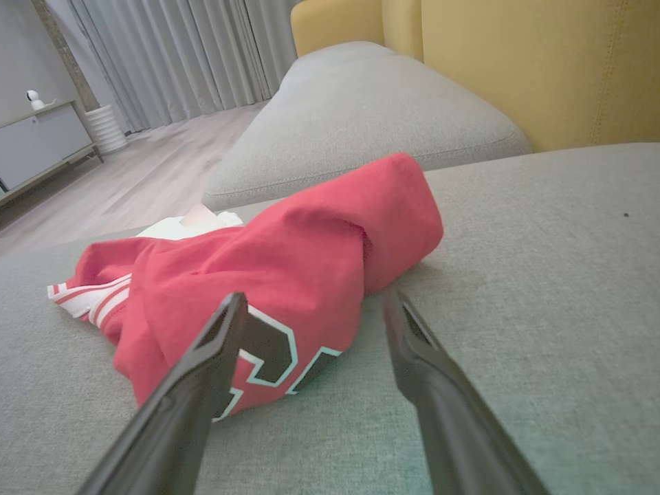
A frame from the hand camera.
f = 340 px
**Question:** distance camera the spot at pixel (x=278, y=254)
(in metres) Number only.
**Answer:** 0.152

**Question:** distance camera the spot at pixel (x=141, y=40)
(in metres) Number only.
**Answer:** 3.180

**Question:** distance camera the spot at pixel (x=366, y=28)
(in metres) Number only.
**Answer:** 2.401

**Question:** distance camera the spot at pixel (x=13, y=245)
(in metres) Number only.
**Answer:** 1.566

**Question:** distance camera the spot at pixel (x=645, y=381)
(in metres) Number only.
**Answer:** 0.139

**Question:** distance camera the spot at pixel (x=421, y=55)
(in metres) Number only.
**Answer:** 1.456

